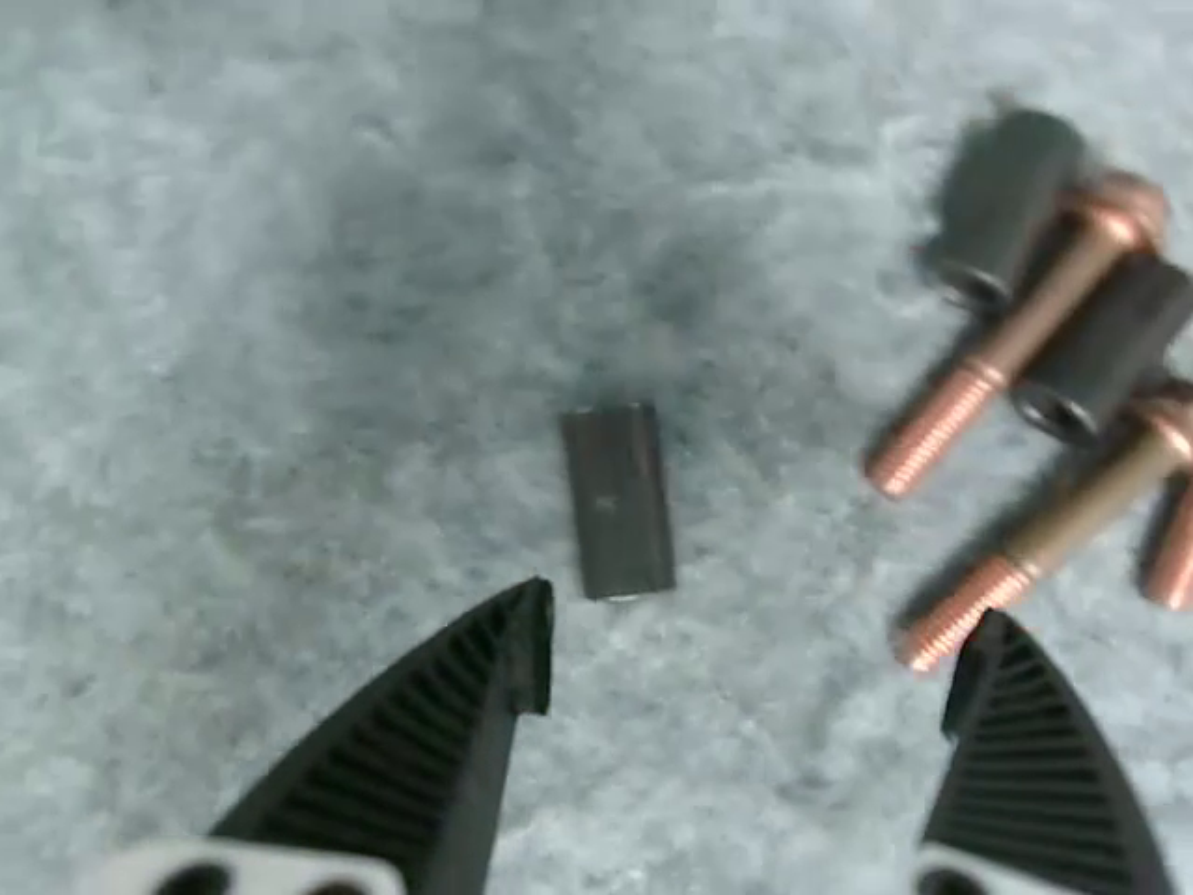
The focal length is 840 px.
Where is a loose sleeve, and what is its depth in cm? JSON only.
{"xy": [619, 500], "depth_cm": 14.5}
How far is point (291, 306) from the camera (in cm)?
15.4
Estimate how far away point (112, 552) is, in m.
0.150
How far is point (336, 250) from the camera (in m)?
0.155
